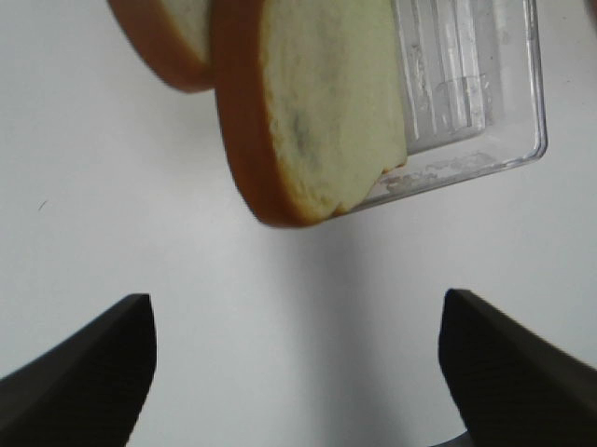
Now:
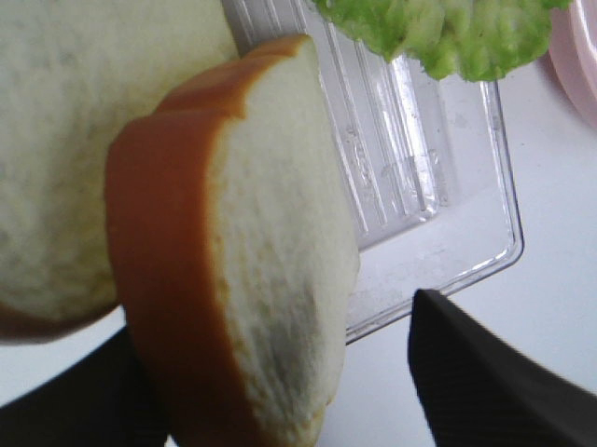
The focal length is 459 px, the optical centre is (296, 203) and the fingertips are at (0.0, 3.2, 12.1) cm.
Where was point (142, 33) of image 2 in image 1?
out of view
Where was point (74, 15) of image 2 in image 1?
out of view
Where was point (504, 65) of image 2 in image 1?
out of view
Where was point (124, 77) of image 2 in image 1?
out of view
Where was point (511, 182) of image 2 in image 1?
[541, 89]
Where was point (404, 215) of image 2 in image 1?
[452, 129]
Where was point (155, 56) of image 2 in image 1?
out of view
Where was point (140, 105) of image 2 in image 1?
out of view
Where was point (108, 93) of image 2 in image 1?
out of view
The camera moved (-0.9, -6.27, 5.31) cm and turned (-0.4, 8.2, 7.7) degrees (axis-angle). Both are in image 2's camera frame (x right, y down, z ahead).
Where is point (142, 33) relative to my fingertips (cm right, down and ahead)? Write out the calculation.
Match in image 1: out of view, so can't triangulate
Depth ~ 12.3 cm
Right of the camera = (x - centre x) * depth / focal length = (142 - 296) * 12.3 / 459 = -4.1 cm
Down from the camera = (y - centre y) * depth / focal length = (33 - 203) * 12.3 / 459 = -4.6 cm
Offset = (right, down, depth) - fingertips = (-4.1, -4.6, 12.3) - (0.0, 3.2, 12.1) = (-4.1, -7.8, 0.2) cm
Between the fingers? no
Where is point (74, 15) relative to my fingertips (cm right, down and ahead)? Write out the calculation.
Match in image 1: out of view, so can't triangulate
Depth ~ 10.3 cm
Right of the camera = (x - centre x) * depth / focal length = (74 - 296) * 10.3 / 459 = -5.0 cm
Down from the camera = (y - centre y) * depth / focal length = (15 - 203) * 10.3 / 459 = -4.2 cm
Offset = (right, down, depth) - fingertips = (-5.0, -4.2, 10.3) - (0.0, 3.2, 12.1) = (-5.0, -7.4, -1.8) cm
Between the fingers? no
